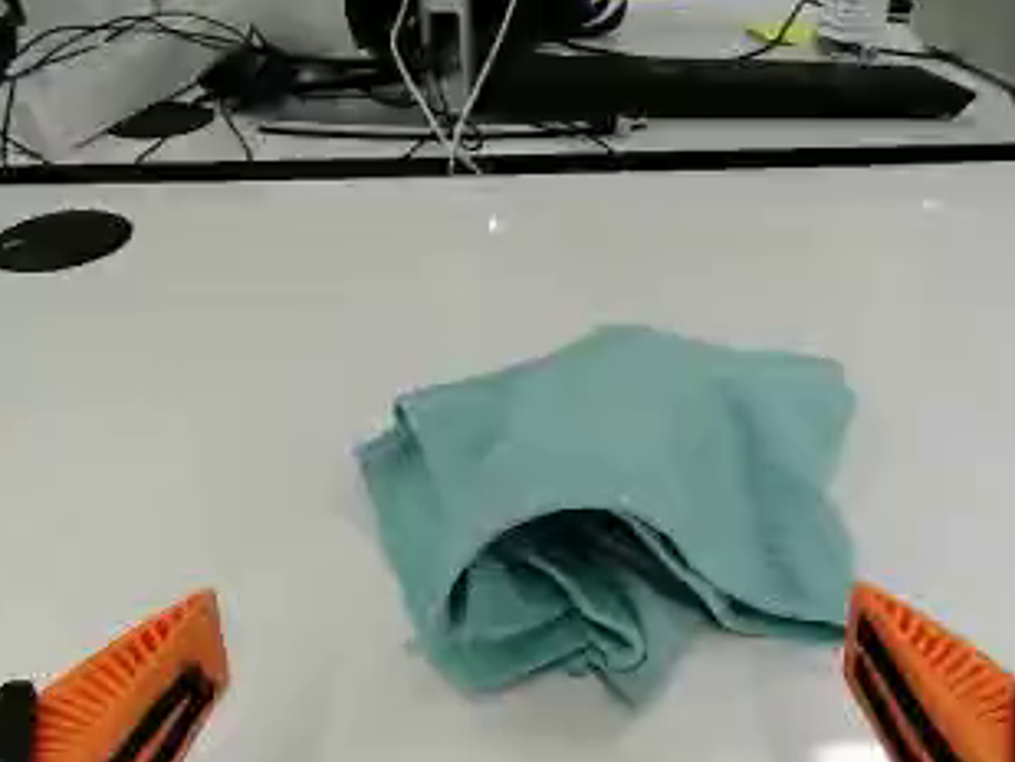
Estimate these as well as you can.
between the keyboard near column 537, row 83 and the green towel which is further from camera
the keyboard
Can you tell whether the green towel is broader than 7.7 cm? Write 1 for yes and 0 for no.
1
